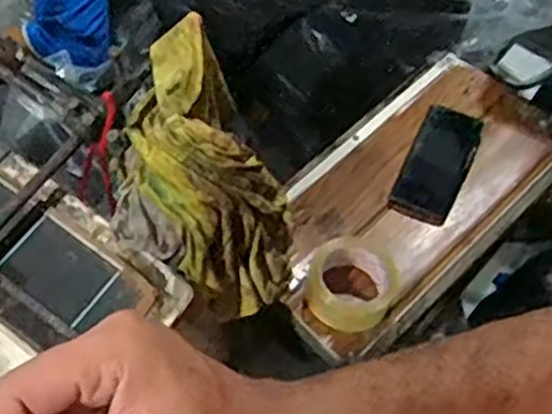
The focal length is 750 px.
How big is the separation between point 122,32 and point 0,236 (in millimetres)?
594

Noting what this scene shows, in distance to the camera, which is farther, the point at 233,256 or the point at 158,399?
the point at 233,256

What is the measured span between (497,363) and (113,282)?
0.457 m

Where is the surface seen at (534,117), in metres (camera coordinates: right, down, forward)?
(0.374, -0.131, 1.131)

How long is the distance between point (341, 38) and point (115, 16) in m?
0.391

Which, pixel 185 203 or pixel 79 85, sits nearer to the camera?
pixel 185 203

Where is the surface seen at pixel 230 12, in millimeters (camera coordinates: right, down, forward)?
(-78, -335, 1278)

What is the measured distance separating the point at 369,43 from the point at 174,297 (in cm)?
68.6

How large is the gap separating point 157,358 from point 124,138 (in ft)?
1.724

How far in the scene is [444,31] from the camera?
1229mm

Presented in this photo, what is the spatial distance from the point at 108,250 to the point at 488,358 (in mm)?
469

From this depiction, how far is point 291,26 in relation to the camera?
1285 millimetres

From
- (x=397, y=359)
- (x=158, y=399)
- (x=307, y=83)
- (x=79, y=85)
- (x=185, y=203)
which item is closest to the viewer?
(x=158, y=399)

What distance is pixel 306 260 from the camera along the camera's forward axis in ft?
3.149

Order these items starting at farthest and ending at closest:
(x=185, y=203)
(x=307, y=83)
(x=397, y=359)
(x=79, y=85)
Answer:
(x=307, y=83) → (x=79, y=85) → (x=185, y=203) → (x=397, y=359)

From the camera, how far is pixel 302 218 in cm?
99.6

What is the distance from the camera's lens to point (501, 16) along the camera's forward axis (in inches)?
53.74

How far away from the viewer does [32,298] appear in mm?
708

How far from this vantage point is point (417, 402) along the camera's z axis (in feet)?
1.102

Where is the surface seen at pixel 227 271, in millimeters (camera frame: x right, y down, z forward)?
(-50, 67, 774)

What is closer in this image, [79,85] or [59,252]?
[59,252]

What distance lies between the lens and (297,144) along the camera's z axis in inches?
59.05

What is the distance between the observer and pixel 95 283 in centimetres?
73.3
